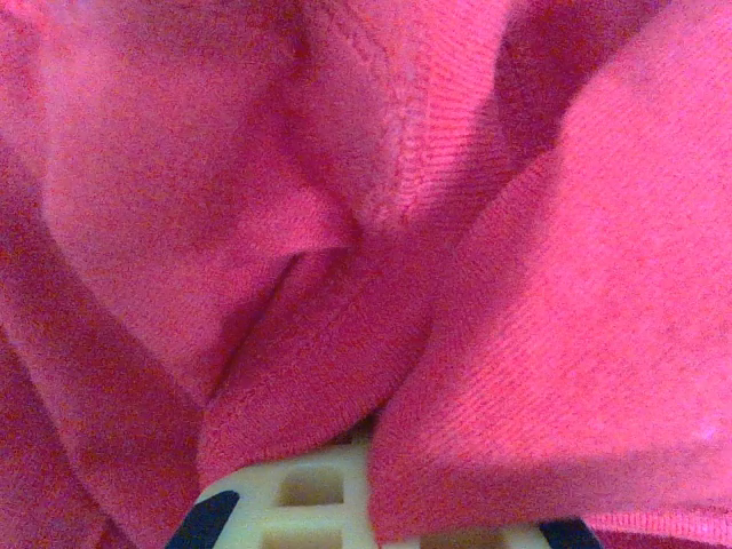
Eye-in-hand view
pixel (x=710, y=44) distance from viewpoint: 6.1 centimeters
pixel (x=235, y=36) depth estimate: 8.0 centimeters
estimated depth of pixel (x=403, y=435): 6.2 centimeters
